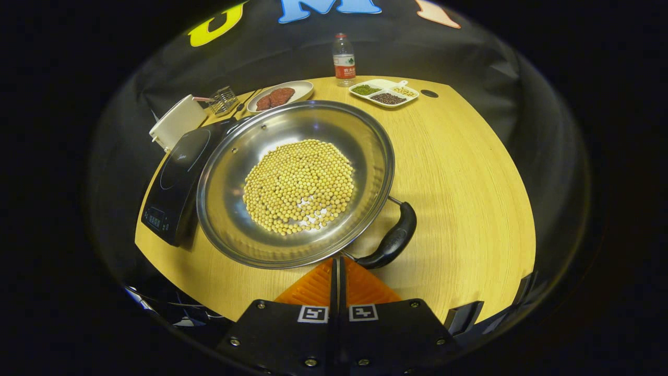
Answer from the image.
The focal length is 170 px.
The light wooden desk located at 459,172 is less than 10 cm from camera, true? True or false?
False.

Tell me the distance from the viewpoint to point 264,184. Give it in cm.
24.2 cm.

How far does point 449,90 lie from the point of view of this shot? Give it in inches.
14.8 in.

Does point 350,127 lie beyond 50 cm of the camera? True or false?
False.

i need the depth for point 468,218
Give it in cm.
18.8 cm.

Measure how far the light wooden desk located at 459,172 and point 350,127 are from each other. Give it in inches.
8.0 in.

